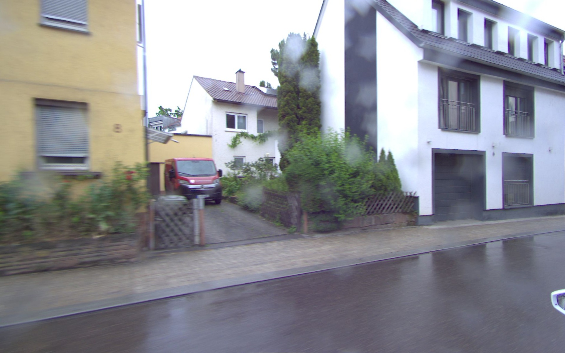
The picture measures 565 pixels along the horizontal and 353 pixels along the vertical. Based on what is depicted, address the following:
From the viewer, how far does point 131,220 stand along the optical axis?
5.61 metres

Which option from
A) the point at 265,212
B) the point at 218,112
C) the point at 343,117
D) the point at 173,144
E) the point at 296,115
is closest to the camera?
the point at 265,212

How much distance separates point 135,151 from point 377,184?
6.74 meters

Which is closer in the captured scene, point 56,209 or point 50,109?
point 56,209

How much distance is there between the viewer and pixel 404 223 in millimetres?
9702

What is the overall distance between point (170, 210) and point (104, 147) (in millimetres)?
1760

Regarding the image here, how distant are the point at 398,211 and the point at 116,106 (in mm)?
8392

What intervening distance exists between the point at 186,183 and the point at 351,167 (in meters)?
7.29

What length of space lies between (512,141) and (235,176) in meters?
13.2

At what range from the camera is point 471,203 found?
11671 millimetres

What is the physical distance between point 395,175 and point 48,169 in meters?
9.17

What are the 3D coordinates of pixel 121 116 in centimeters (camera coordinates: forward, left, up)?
(585, 329, 121)

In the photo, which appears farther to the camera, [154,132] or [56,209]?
[154,132]

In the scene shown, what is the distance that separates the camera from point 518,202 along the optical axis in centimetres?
1262

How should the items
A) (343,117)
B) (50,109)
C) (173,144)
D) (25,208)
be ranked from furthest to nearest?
(173,144) → (343,117) → (50,109) → (25,208)

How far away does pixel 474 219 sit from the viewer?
11165mm

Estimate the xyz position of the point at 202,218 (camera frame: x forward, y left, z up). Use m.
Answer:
(6.67, 1.90, -0.88)

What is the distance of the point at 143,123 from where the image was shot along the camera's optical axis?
243 inches

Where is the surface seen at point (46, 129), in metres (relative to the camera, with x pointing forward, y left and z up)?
(5.43, 4.46, 0.88)

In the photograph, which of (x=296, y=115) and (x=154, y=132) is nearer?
(x=154, y=132)

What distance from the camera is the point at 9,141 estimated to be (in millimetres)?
5109

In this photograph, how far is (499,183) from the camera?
1188cm

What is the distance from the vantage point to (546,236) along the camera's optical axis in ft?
44.2
